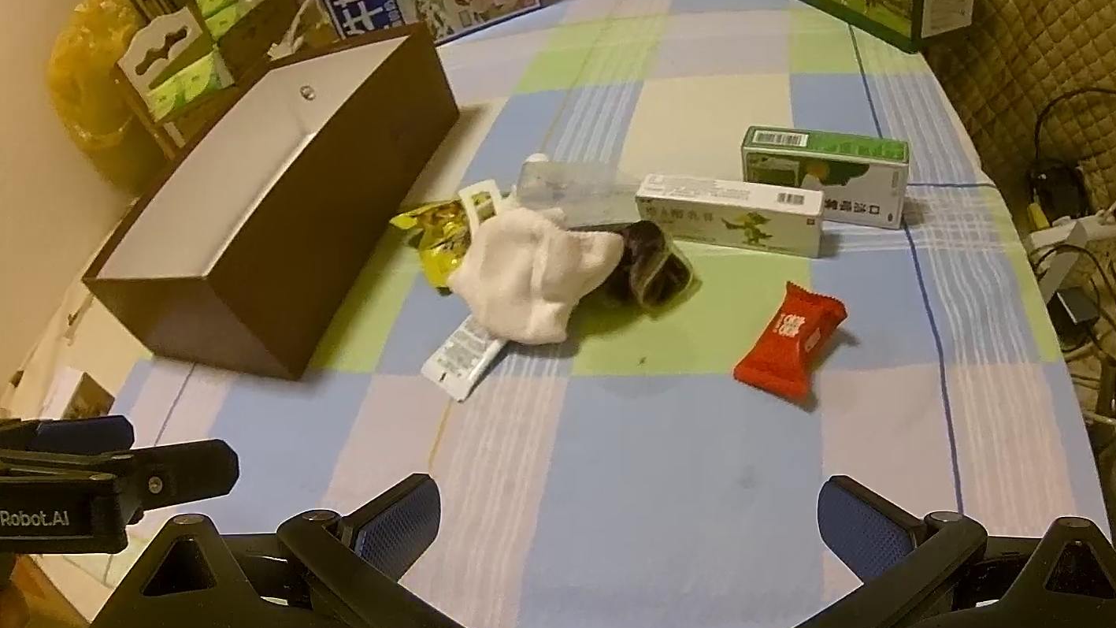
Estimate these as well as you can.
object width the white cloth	76 mm.
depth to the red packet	312 mm.
